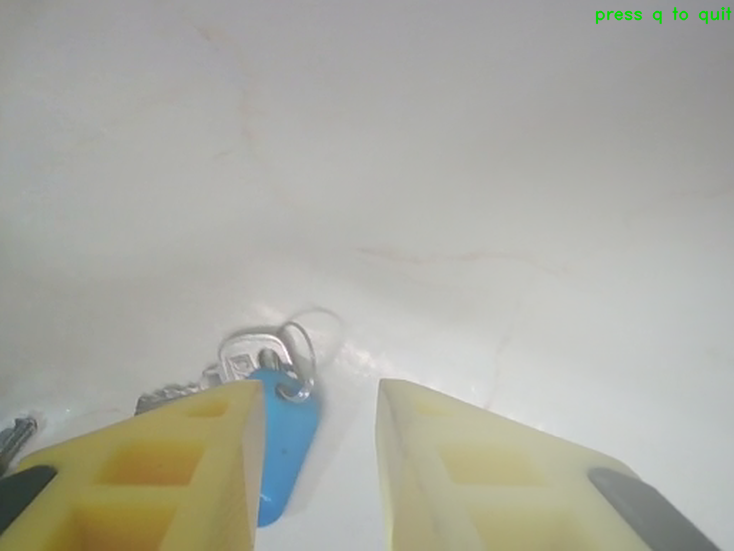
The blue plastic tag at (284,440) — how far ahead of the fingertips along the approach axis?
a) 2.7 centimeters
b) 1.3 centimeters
a
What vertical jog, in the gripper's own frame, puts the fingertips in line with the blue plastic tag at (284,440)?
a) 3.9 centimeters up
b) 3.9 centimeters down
b
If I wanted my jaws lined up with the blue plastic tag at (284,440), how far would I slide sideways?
0.9 centimeters to the left
